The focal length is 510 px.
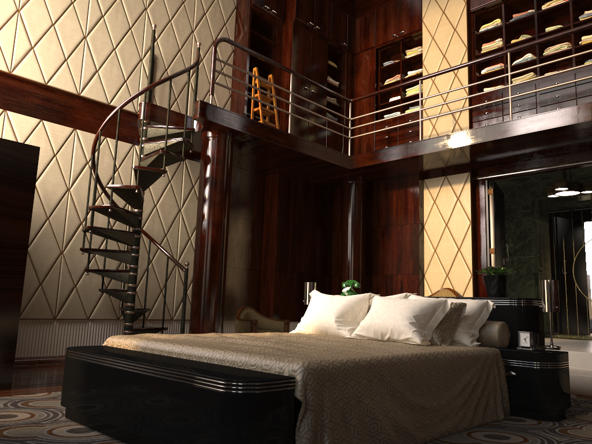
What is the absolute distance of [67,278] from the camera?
4655 mm

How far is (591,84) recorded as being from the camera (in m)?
5.14

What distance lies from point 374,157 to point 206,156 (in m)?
2.04

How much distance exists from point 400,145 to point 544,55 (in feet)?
6.11

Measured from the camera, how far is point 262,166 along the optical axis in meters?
6.13

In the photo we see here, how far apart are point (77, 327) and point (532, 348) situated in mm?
3796

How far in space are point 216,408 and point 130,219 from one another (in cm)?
313

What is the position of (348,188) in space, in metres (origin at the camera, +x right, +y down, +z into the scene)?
(0.67, -0.42, 6.45)

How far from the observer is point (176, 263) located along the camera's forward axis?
4.82 metres

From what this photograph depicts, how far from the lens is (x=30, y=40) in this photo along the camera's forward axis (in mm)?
4613

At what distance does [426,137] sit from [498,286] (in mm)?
3377

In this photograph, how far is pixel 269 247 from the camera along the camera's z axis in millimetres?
6328

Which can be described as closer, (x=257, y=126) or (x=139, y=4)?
(x=257, y=126)

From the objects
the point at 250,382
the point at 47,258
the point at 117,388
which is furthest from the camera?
the point at 47,258

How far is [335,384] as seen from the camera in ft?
5.98

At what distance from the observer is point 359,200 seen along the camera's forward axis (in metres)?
6.41

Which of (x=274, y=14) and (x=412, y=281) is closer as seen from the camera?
(x=412, y=281)

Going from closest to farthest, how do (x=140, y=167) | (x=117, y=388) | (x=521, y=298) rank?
1. (x=117, y=388)
2. (x=521, y=298)
3. (x=140, y=167)

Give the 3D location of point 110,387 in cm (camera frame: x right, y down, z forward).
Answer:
(-77, 68, 212)

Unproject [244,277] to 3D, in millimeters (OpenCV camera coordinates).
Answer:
(-620, 669, 6148)

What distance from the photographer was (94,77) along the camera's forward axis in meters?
5.01

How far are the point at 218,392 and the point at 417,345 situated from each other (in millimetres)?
1358

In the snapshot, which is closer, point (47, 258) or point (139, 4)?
point (47, 258)
